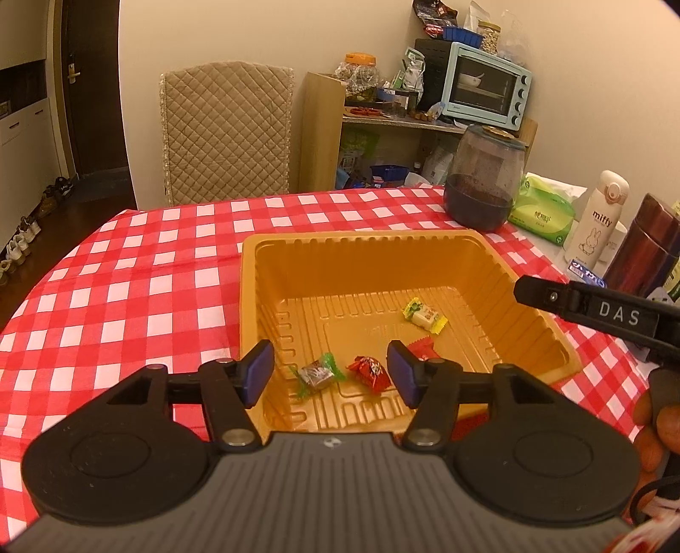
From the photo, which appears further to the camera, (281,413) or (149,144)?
(149,144)

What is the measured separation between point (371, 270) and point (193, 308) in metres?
0.192

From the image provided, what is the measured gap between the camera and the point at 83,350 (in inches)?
9.31

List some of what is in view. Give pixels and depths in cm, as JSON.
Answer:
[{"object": "checked counter", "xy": [128, 289], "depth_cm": 30.7}]

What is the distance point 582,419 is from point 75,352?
0.368 m

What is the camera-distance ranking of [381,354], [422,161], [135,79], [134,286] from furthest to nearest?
[422,161] → [135,79] → [134,286] → [381,354]

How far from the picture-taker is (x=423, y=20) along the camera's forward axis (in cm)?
96.3

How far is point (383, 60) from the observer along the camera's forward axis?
1.089 m

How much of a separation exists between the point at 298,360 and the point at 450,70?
1.108 meters

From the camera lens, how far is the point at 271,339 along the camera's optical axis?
25.3 cm

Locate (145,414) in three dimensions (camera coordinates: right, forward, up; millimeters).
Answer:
(-44, 61, -35)

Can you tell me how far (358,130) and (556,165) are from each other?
0.858 metres

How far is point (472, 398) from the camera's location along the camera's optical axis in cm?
8.7

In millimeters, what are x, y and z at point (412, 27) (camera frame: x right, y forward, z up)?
(342, 1021, 1017)

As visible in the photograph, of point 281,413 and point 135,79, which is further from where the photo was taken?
point 135,79

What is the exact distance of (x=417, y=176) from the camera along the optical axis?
3.988ft

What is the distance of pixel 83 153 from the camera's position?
211.0cm

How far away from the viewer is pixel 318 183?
107.6 cm
